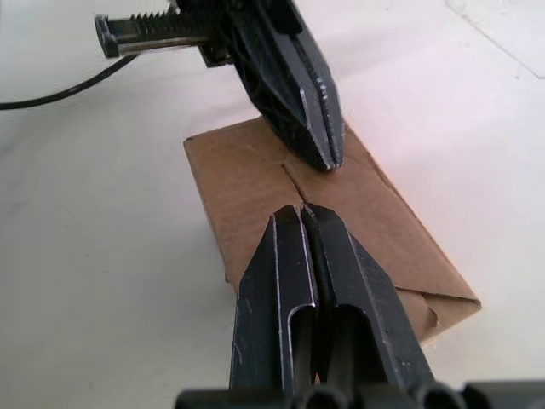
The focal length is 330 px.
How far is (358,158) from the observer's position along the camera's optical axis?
128 mm

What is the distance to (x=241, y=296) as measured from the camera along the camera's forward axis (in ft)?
0.21

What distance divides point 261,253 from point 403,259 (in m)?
0.06

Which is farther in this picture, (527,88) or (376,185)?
(527,88)

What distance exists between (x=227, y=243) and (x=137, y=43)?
88mm

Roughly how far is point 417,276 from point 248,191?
0.06 m

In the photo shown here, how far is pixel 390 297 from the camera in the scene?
6.4 cm

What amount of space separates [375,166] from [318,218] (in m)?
0.06

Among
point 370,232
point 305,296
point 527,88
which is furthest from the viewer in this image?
point 527,88

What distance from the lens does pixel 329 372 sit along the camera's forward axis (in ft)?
0.21

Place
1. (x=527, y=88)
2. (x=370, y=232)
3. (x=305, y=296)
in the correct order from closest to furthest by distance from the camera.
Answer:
(x=305, y=296)
(x=370, y=232)
(x=527, y=88)

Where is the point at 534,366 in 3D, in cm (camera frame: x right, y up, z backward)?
(11.7, -7.4, -14.5)

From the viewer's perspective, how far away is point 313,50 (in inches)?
4.88

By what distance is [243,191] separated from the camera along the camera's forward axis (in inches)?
4.80

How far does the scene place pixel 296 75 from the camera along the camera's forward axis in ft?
0.38

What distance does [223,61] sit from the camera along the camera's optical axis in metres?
0.16

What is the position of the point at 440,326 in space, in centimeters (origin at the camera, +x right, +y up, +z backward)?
(4.7, -3.5, -9.1)

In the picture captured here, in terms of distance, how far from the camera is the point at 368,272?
0.07 meters

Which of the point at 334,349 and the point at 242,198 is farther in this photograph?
the point at 242,198

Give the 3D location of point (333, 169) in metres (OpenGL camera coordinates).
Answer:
(0.023, 0.012, -0.121)

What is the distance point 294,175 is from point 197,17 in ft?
0.26

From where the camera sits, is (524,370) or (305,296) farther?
(524,370)

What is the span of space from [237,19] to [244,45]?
0.01m
